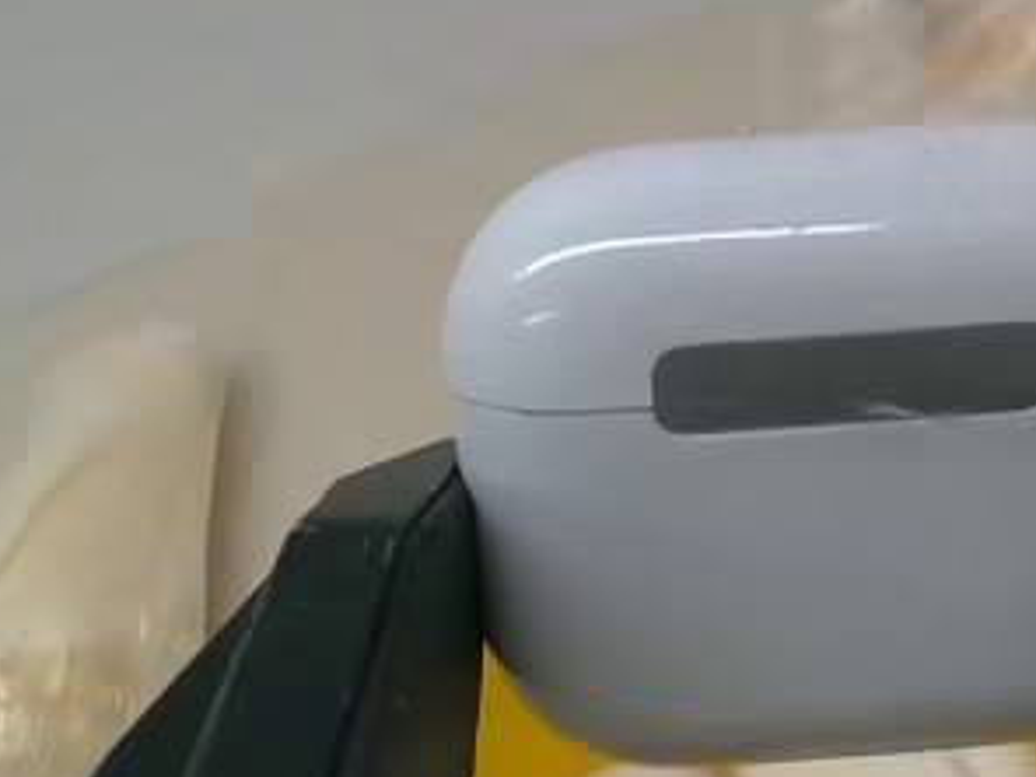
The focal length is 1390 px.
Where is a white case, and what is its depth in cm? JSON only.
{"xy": [834, 428], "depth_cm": 8.4}
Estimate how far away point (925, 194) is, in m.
0.08
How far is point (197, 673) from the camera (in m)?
0.07
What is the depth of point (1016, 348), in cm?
8.3
